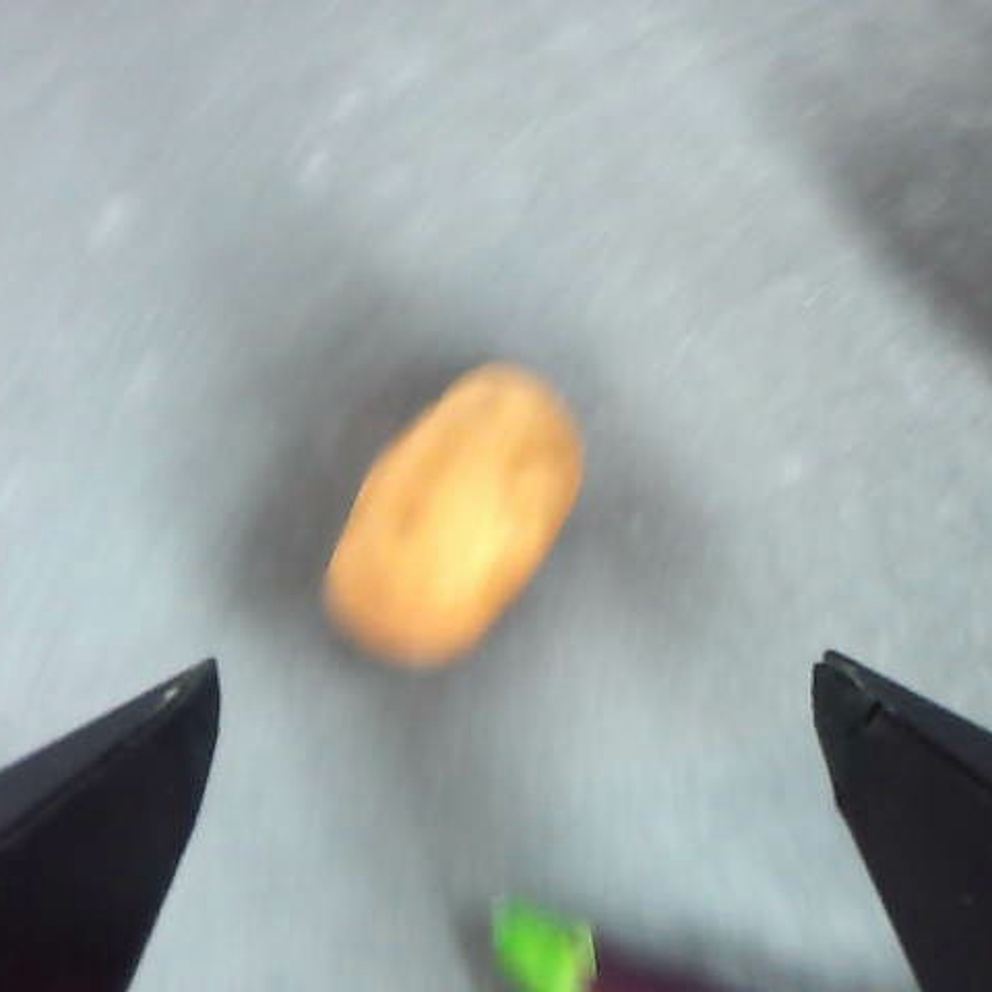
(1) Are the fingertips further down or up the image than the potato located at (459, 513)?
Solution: Down
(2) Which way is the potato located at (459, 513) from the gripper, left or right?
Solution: Left
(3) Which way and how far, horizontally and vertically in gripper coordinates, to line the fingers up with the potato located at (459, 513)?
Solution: 1.8 cm left and 2.9 cm down
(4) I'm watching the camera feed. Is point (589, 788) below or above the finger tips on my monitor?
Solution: Below
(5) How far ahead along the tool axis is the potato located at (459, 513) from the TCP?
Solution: 14.2 cm
